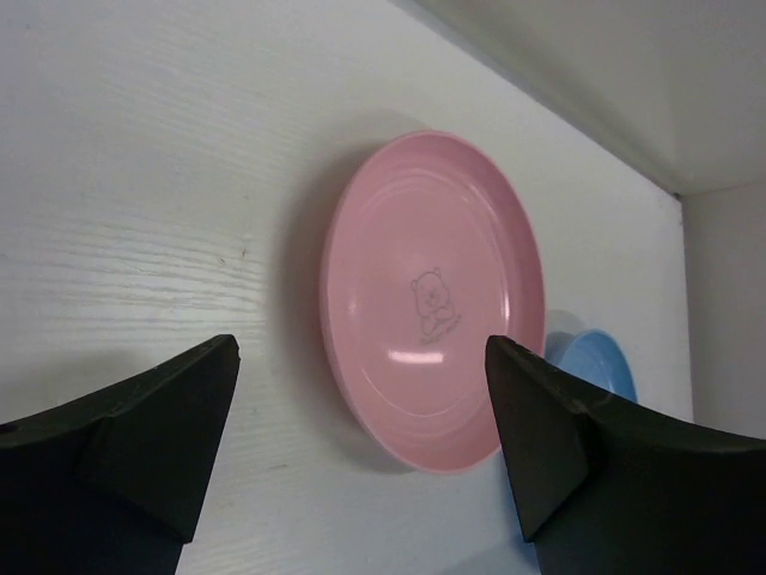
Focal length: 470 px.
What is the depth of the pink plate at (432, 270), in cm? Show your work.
True size: about 19.3 cm
Edges: (432, 132), (432, 471)
Size in pixels = 471 - 132 = 339 px
Depth = focal length * true size / size in pixels = 470 * 19.3 / 339 = 26.8 cm
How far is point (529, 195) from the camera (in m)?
0.392
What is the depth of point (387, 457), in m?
0.264
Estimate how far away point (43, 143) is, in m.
0.165
